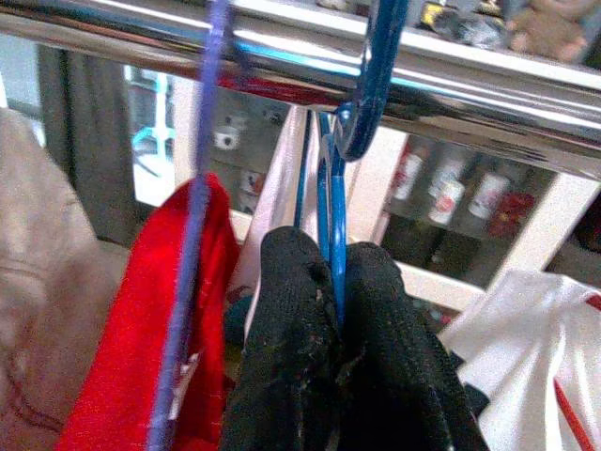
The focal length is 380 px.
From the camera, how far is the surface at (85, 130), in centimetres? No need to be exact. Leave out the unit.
103
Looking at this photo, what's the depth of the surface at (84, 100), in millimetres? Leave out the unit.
987
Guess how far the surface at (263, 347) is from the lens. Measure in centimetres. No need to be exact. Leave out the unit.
6
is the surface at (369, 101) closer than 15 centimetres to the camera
Yes
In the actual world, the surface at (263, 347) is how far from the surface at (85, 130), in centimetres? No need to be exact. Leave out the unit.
117
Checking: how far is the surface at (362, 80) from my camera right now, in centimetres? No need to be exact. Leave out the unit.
7
